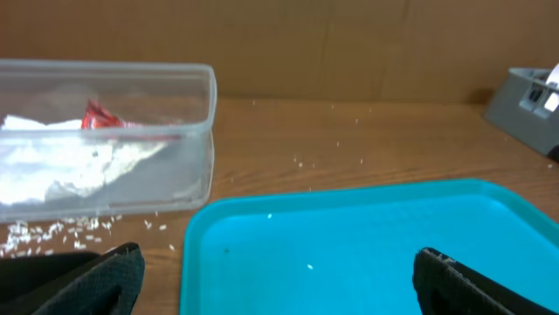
How far is the big teal tray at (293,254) from me, looking through this camera? (in metres)
0.276
I'm aiming for the big teal tray: left or right from here?
right
